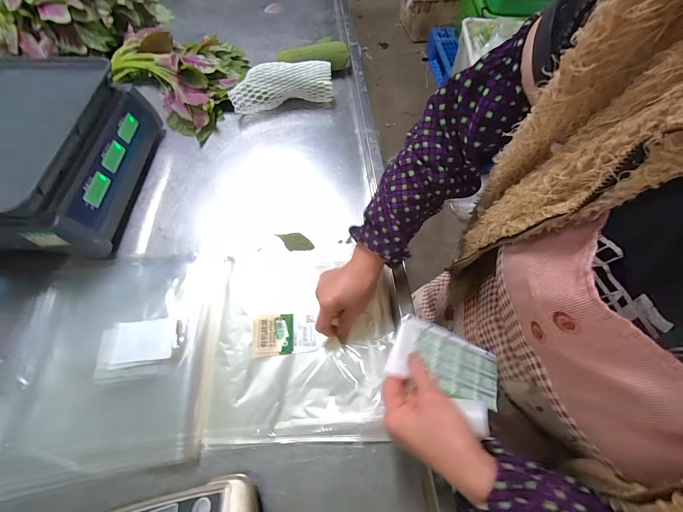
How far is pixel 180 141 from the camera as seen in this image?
615mm

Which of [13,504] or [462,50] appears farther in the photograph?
[462,50]

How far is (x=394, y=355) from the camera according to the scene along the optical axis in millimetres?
336

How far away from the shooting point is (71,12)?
65.1 cm

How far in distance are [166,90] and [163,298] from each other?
0.501 meters

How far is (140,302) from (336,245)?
0.312 m

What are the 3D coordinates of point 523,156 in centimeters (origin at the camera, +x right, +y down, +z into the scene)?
(15.2, -8.4, 24.6)

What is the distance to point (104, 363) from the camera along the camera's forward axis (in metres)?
0.407

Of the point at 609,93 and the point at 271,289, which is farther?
the point at 271,289

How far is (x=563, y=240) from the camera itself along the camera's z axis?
0.681 ft

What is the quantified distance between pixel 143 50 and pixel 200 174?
365mm

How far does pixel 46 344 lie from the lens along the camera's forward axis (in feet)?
1.348

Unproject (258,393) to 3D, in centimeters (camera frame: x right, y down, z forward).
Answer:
(-11.1, 18.4, 39.1)

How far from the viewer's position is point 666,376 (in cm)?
15.9

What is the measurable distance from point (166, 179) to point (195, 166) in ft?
0.193

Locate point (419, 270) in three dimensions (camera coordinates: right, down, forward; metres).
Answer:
(0.341, 0.064, 1.285)

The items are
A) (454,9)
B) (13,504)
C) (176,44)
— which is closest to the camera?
(13,504)

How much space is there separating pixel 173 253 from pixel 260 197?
0.176 m

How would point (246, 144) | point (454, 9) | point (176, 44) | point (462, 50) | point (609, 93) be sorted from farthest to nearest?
point (454, 9)
point (462, 50)
point (176, 44)
point (246, 144)
point (609, 93)

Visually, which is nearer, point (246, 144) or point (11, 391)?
point (11, 391)

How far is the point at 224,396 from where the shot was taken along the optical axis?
0.383 meters

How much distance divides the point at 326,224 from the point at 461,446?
0.369 meters

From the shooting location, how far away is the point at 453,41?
1803 mm
